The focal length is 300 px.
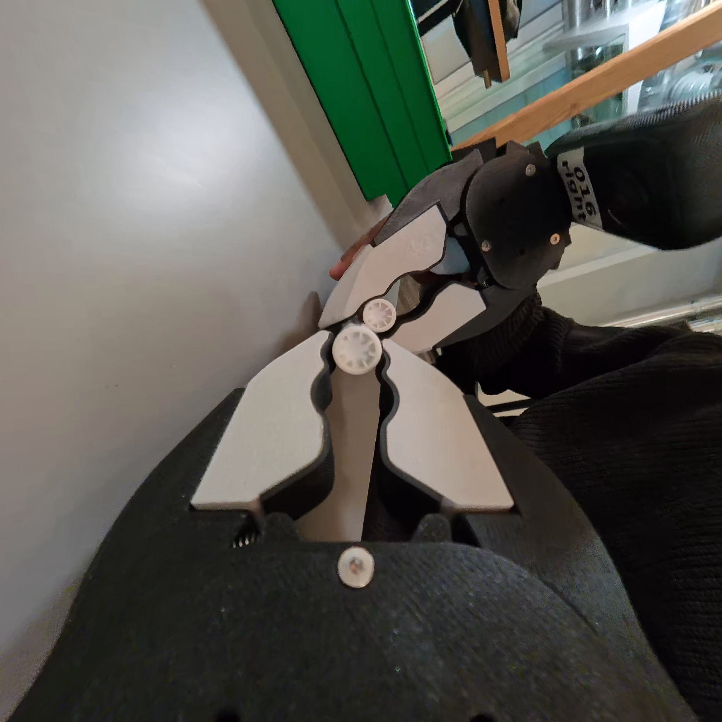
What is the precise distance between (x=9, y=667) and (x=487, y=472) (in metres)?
0.110

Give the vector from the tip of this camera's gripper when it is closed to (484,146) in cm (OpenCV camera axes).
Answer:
(93.9, -161.6, 214.6)

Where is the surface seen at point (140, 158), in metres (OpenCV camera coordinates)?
(-0.087, -0.080, 0.119)

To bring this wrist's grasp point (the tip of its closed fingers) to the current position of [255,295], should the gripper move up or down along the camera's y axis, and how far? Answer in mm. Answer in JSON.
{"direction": "up", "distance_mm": 25}

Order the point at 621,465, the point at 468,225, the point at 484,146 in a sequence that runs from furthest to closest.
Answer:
the point at 484,146 → the point at 621,465 → the point at 468,225

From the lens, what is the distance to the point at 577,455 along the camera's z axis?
0.857 feet

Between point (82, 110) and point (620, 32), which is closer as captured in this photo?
point (82, 110)

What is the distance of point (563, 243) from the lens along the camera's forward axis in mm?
177

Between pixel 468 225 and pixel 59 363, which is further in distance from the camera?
pixel 468 225

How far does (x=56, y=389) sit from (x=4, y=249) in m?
0.038

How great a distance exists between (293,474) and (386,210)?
44.6cm

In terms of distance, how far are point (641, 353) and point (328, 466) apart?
387mm

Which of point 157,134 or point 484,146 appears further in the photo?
point 484,146

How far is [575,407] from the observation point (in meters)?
0.290

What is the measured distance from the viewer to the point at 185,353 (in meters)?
0.115

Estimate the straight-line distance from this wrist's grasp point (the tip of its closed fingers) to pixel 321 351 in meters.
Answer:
0.033

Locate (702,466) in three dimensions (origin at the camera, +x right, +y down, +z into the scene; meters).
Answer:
(0.242, 0.075, 0.215)

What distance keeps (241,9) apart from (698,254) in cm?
366.1

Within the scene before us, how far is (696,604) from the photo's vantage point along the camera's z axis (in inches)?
7.02

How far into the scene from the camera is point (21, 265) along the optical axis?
0.081 m

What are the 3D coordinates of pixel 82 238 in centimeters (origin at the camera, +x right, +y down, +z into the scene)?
(-8.7, -3.9, 9.5)

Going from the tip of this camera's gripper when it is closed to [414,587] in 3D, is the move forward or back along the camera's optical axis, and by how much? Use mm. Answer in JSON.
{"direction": "back", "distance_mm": 97}

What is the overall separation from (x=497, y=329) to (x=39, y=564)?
37.3 cm

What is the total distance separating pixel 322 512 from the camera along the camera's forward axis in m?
0.162

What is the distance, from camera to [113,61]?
11.9 cm

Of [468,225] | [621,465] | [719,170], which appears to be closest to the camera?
[719,170]

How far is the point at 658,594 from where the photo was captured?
19.0 centimetres
